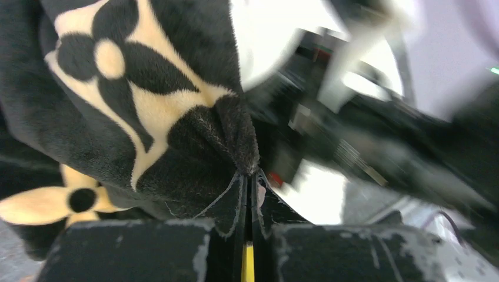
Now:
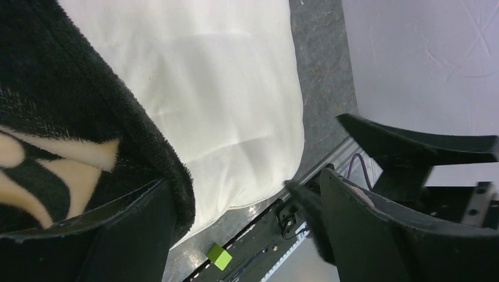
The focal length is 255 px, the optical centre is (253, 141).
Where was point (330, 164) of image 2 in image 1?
[397, 212]
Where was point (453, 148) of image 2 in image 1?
out of view
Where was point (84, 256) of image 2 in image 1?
on the gripper
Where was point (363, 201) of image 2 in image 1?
on the gripper
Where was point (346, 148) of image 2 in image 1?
[412, 197]
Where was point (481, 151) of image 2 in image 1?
moved
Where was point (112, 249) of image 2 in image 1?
on the gripper
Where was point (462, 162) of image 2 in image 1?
out of view
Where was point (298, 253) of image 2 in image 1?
out of view
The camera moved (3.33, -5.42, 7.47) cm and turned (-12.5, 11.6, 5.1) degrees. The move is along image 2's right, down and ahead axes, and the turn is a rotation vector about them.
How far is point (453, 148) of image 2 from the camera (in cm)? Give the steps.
Same point in image 1: out of view, so can't triangulate
Depth: about 20.2 cm
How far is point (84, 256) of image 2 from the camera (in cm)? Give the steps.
Same point in image 1: it moves with the camera, so can't triangulate
Depth: about 6.3 cm
